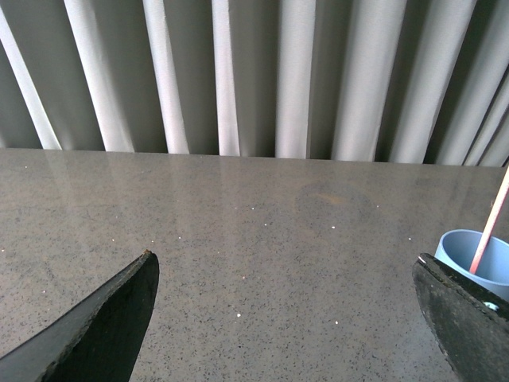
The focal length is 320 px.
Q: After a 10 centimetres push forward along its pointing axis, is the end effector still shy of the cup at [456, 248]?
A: Yep
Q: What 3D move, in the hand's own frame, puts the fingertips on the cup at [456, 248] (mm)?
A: Shift 216 millimetres to the right, 156 millimetres down and 194 millimetres forward.
